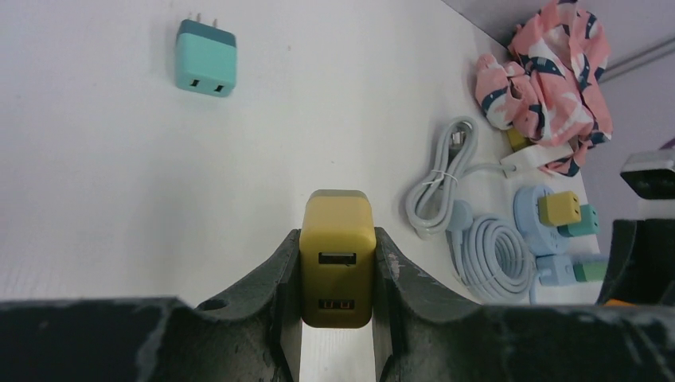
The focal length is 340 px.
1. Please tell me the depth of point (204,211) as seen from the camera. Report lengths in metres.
0.246 m
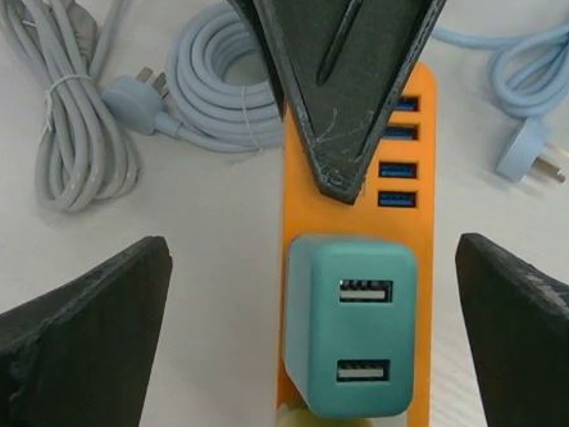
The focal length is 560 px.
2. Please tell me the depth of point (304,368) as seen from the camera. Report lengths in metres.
0.128 m
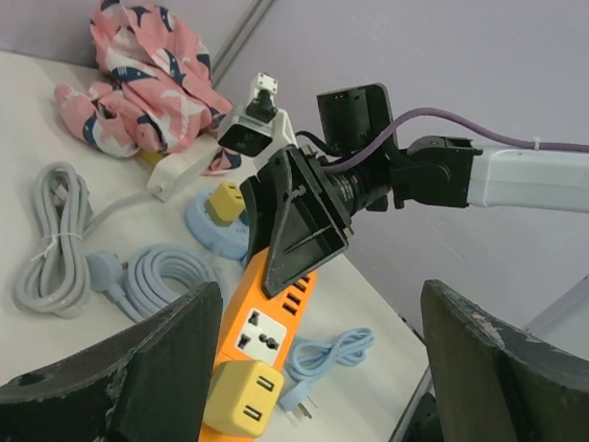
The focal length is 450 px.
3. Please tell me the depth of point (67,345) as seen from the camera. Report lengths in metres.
0.383 m
